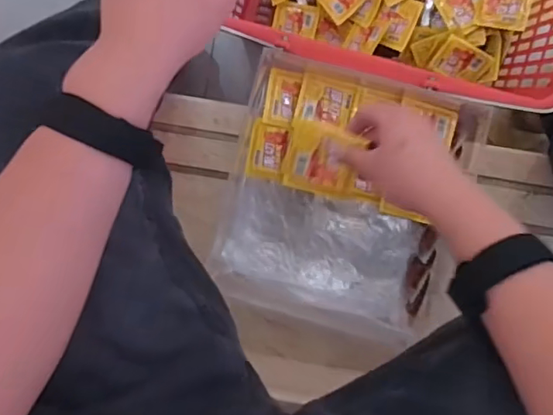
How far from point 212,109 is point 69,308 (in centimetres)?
39.9

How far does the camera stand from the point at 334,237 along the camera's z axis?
63.1cm

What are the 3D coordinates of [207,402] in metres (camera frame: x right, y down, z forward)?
(-0.052, 0.146, 0.425)

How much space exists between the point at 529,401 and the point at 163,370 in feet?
0.821

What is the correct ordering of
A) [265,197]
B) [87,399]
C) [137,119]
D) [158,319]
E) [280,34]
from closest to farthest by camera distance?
[137,119]
[87,399]
[158,319]
[280,34]
[265,197]

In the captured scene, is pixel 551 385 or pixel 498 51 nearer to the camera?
pixel 551 385

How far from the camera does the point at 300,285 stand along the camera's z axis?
25.20 inches

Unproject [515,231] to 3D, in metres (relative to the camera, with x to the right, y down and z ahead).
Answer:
(0.164, 0.015, 0.369)

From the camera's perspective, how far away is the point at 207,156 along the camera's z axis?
69.9cm

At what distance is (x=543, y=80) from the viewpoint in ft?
1.981

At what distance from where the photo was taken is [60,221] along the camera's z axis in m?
0.329

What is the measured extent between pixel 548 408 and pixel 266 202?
0.379 metres

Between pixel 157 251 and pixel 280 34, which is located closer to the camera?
pixel 157 251

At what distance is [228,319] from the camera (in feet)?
1.505

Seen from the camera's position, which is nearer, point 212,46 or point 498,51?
point 498,51

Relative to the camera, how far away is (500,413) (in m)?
0.390

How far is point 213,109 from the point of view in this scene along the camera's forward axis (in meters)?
0.686

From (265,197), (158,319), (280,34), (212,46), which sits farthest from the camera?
(212,46)

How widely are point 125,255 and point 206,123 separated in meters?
0.313

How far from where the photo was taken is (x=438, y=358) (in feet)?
1.421

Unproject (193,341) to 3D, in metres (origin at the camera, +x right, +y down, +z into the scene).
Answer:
(-0.065, 0.102, 0.431)

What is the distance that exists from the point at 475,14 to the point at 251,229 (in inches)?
16.82

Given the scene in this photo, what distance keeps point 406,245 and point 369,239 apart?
0.044 meters
